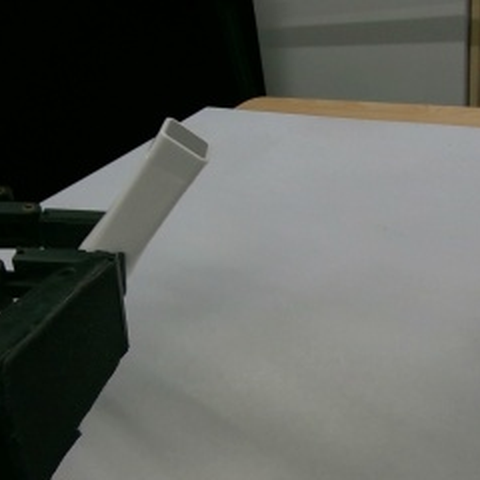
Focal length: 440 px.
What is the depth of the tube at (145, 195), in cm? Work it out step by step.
True size ≈ 1.7 cm
Endpoints: (128, 184), (168, 211)
Size in the image = √((168 - 128)² + (211 - 184)²) = 48 px
Depth = focal length · true size / size in the image = 440 · 1.7 / 48 = 15.6 cm
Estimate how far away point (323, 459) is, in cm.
19.1
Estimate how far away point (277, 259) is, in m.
0.315
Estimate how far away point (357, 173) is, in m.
0.390
